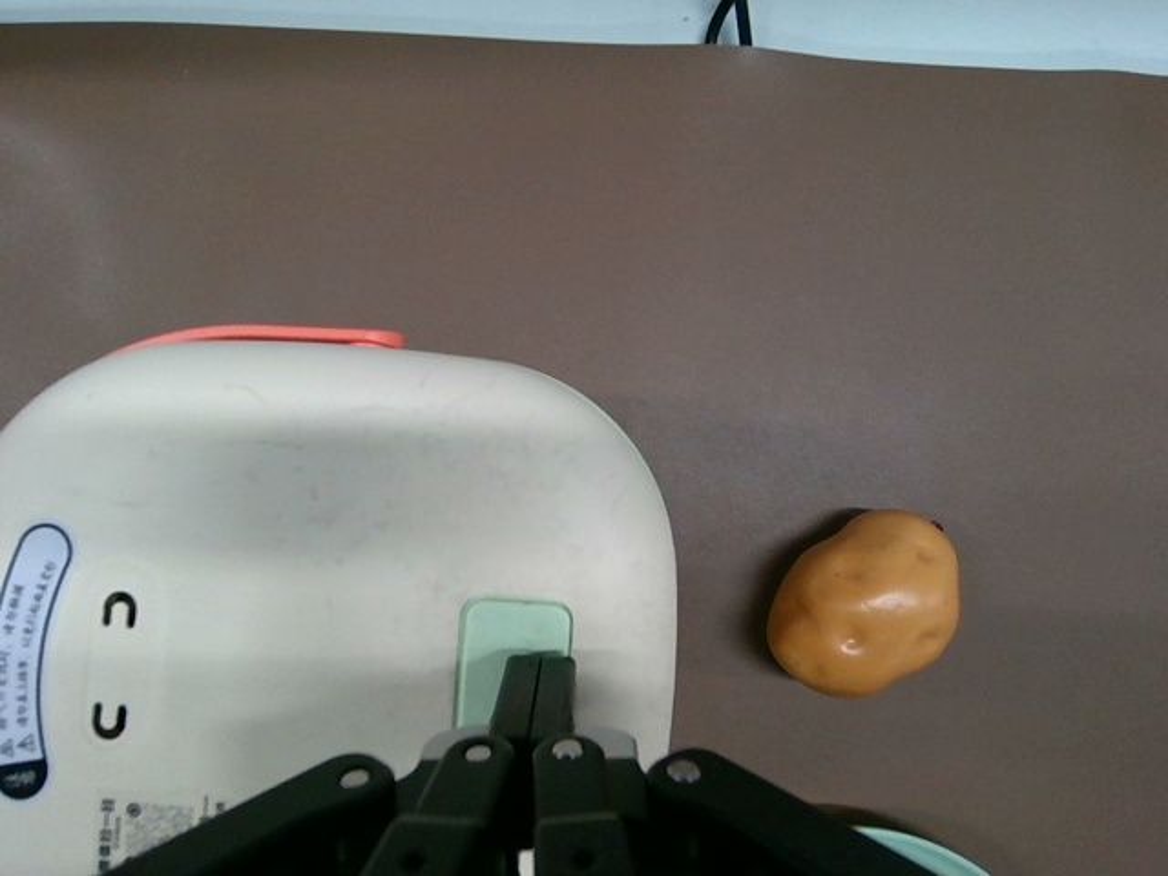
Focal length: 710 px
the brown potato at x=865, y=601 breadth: 9 cm
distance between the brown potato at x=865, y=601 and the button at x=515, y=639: 18 cm
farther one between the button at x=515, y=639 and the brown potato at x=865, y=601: the brown potato
